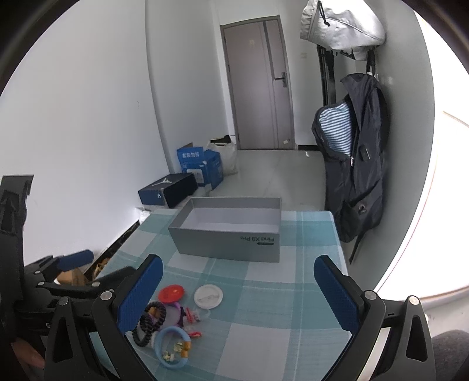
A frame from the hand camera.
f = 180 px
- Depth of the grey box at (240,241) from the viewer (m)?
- 0.262 metres
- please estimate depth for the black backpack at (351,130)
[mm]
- 378 millimetres
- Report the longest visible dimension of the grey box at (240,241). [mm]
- 203 millimetres
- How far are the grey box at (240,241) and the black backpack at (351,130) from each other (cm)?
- 39.7 centimetres
